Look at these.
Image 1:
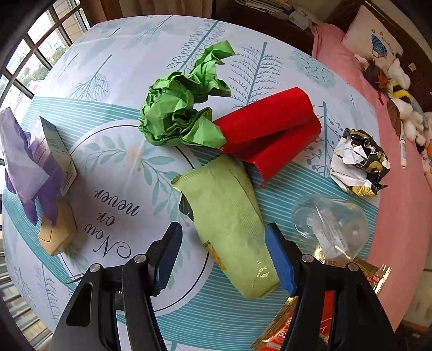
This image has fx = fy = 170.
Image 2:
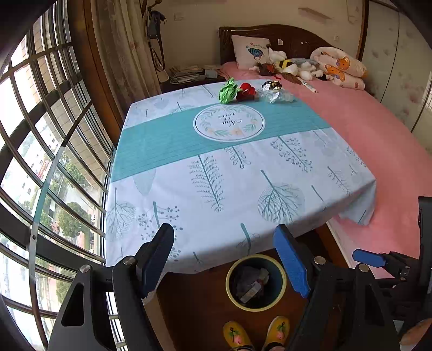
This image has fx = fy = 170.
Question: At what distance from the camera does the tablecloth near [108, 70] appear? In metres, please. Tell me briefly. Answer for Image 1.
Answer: Estimated at 0.148 metres.

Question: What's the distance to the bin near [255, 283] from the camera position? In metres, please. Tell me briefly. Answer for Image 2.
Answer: About 0.647 metres from the camera.

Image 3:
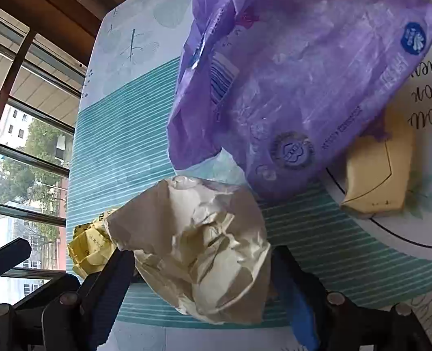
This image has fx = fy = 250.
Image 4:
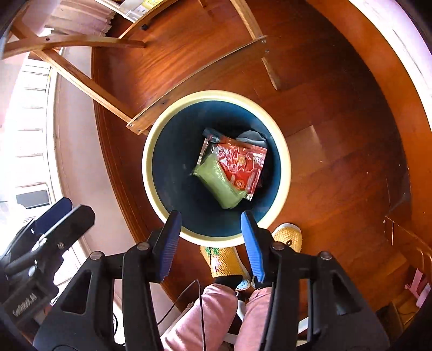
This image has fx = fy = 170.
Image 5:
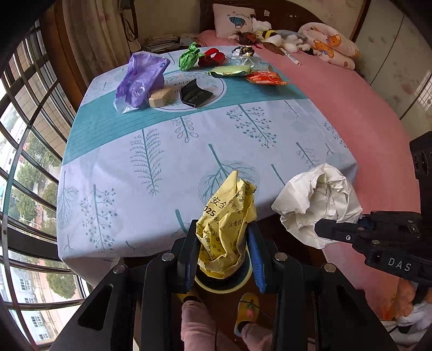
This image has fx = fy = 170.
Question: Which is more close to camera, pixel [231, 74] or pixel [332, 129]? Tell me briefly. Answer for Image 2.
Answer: Pixel [332, 129] is closer.

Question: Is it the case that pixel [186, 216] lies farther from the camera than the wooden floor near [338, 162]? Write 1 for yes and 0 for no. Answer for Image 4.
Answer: 0

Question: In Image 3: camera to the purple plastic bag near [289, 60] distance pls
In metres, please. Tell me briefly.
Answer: Roughly 0.096 metres.

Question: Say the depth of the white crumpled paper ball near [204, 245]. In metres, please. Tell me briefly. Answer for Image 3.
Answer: I'd estimate 0.104 metres.

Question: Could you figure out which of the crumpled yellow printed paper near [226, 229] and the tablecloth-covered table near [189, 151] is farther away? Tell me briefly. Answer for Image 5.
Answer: The tablecloth-covered table is further away.

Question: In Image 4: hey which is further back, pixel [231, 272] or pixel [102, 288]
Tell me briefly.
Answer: pixel [231, 272]

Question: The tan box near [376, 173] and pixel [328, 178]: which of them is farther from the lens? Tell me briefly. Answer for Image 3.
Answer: The more distant is pixel [328, 178].

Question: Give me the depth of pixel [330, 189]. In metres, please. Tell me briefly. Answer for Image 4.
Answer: The depth is 0.371 metres.

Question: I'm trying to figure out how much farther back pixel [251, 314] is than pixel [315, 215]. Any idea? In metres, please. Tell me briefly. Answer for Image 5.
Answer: I'd say 0.478 metres.

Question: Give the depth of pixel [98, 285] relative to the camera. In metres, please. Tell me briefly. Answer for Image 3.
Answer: 0.080 metres, roughly.

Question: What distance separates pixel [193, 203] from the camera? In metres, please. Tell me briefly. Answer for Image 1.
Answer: I'd say 0.133 metres.

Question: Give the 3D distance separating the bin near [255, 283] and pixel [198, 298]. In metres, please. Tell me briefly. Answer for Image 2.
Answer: Around 0.322 metres, point to point.

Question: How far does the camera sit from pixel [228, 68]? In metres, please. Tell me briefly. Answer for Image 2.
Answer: I'd estimate 1.178 metres.

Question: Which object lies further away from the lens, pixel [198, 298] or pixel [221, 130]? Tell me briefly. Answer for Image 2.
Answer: Pixel [198, 298] is deeper.

